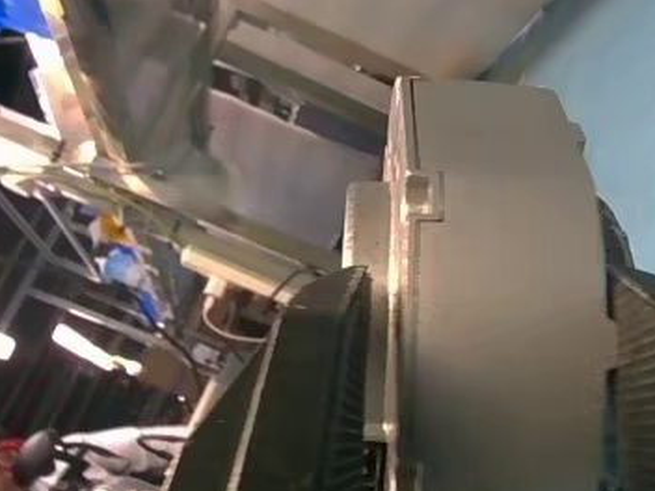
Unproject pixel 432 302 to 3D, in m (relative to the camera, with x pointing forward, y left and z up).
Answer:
(0.088, -0.013, -0.007)

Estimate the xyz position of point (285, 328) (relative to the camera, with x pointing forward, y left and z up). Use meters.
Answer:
(0.081, 0.004, -0.009)

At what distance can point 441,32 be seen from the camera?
94.7 centimetres

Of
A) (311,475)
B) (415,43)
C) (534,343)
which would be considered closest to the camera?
(311,475)

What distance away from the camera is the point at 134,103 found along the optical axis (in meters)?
0.95

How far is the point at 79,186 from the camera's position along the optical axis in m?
1.00

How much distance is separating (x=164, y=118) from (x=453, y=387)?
1036 millimetres

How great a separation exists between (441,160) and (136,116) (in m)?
0.92

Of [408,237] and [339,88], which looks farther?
[339,88]

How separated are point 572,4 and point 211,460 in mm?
741

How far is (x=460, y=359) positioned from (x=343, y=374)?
0.02 metres

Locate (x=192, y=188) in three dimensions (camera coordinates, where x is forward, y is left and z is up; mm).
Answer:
(1064, 189, 81)

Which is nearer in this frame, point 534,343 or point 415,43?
point 534,343

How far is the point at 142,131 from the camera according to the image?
3.280 feet

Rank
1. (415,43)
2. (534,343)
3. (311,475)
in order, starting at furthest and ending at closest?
(415,43)
(534,343)
(311,475)

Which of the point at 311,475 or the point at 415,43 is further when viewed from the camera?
the point at 415,43

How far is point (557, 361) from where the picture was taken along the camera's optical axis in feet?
0.28

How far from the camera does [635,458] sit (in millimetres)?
81

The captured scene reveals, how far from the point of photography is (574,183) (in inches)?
3.68

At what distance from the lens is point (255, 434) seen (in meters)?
0.07

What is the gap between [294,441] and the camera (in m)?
0.07
